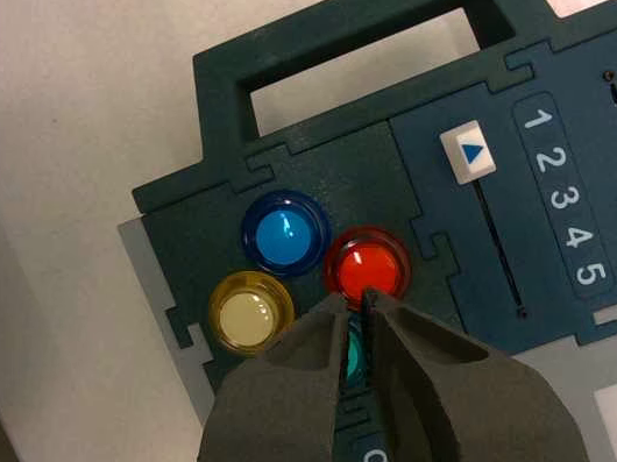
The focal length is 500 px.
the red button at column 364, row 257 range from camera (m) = 0.177
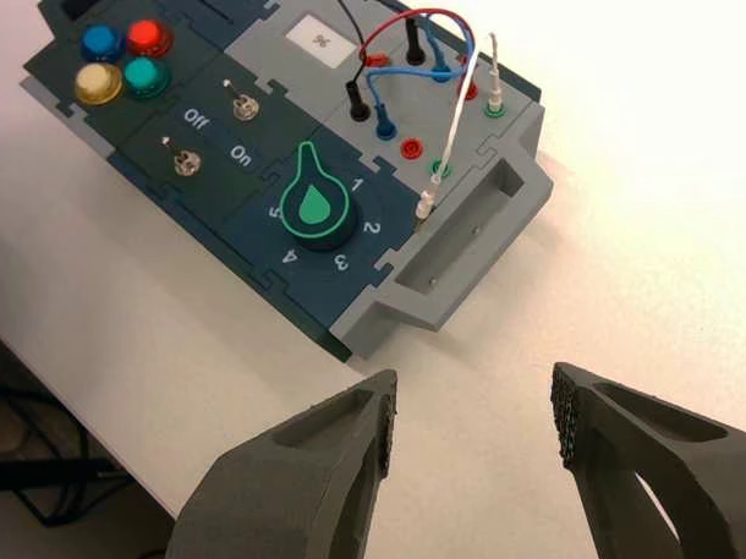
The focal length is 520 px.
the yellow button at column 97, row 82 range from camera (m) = 0.357
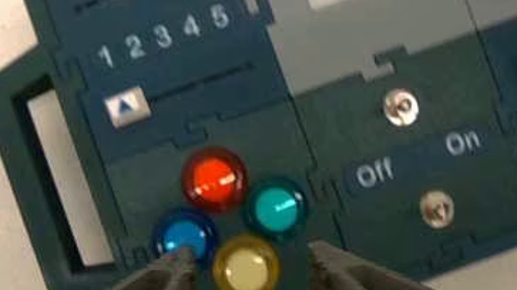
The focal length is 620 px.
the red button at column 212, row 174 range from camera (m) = 0.300
